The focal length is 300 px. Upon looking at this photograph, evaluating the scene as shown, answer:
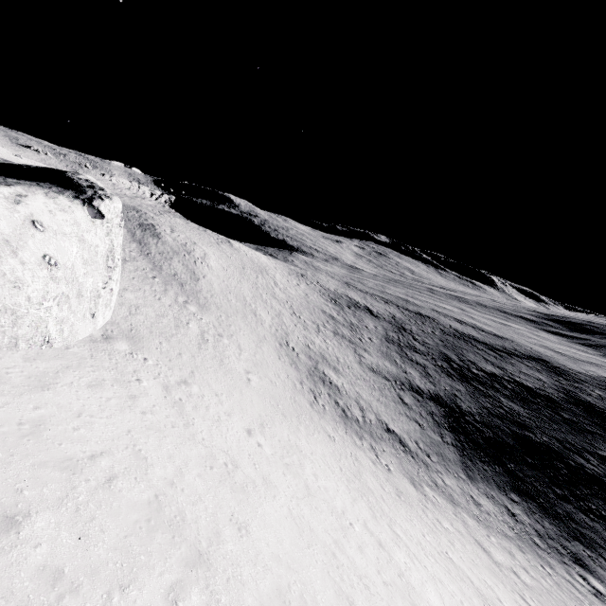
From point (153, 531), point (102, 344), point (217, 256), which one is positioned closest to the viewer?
point (153, 531)

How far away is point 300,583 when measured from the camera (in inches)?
366

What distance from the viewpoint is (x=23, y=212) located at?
40.3 ft

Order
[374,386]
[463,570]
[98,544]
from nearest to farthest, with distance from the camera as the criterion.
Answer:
[98,544], [463,570], [374,386]

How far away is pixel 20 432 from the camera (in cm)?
827

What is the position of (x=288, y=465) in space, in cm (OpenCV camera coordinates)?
(-84, 935, 1744)

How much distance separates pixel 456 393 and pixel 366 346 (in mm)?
15441

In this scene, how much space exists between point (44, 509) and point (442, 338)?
7302 cm

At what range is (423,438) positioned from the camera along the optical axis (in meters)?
35.3

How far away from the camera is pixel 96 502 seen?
7.65m

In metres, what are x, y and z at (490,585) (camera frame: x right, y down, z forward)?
(11.25, 17.01, 18.23)

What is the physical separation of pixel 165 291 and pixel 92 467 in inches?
886

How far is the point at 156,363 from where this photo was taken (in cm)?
1820

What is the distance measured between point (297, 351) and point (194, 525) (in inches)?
1143

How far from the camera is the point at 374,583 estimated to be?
1185 centimetres

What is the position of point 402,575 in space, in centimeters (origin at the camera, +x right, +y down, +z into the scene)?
(460, 1254, 1395)

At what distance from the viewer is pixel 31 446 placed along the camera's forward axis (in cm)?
807

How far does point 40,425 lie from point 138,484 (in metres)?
3.35

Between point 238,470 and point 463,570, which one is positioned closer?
point 238,470

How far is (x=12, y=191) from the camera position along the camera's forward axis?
12695mm

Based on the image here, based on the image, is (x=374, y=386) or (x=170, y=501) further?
(x=374, y=386)

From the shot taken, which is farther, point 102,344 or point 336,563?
point 102,344

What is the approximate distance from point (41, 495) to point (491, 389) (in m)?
59.5
